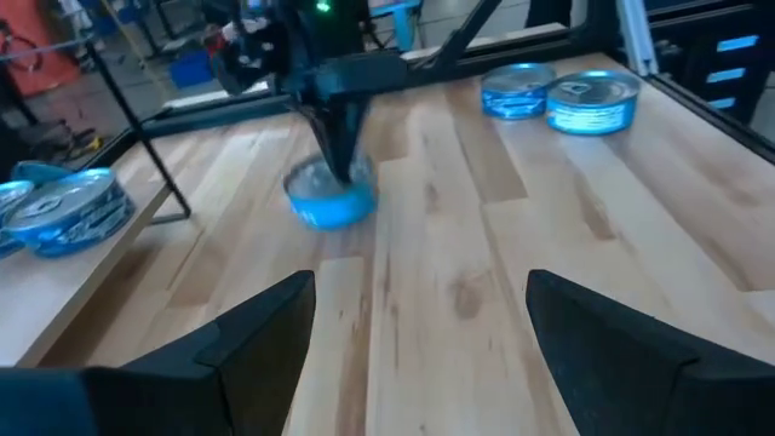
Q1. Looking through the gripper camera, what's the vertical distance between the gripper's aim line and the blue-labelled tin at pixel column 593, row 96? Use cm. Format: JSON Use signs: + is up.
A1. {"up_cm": 4.0}

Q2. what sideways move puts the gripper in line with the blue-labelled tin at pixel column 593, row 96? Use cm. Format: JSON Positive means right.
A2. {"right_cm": 19.1}

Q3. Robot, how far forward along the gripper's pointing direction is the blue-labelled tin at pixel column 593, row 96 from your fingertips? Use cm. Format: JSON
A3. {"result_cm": 31.1}

